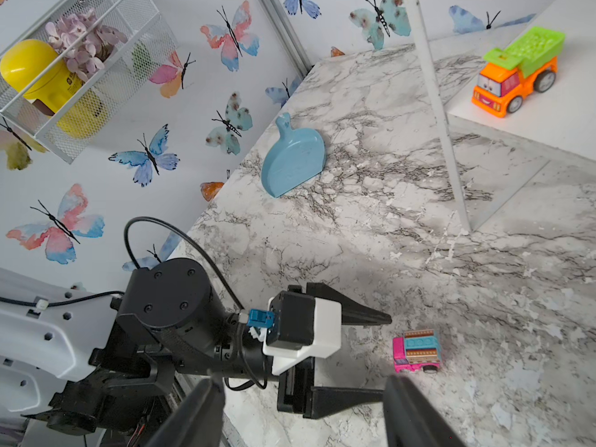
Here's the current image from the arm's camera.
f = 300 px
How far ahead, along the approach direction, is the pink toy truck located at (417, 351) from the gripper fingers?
about 140 millimeters

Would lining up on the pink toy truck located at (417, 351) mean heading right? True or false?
true

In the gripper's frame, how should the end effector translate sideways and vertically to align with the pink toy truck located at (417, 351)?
right 111 millimeters, then down 135 millimeters

